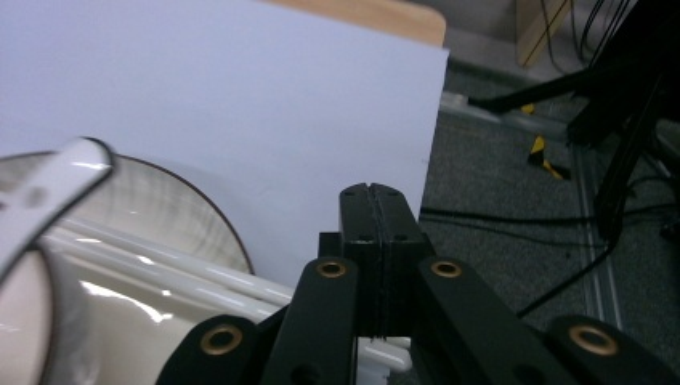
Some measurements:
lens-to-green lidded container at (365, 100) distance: not in the image
range the surface at (116, 358) to the plate at (183, 209): 6.3 cm
